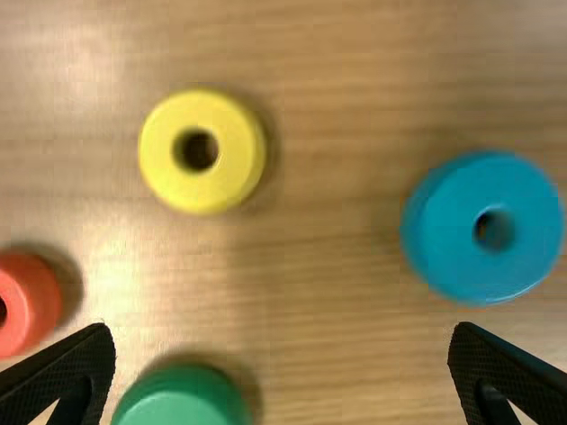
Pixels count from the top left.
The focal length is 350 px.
| point x=379, y=299 depth from viewpoint | 15.6 cm. |
| point x=90, y=285 depth from viewpoint | 15.1 cm. |
| point x=388, y=408 depth from viewpoint | 16.0 cm. |
| point x=238, y=36 depth from viewpoint | 14.4 cm. |
| point x=93, y=186 depth from viewpoint | 14.8 cm. |
| point x=252, y=95 depth from viewpoint | 14.7 cm. |
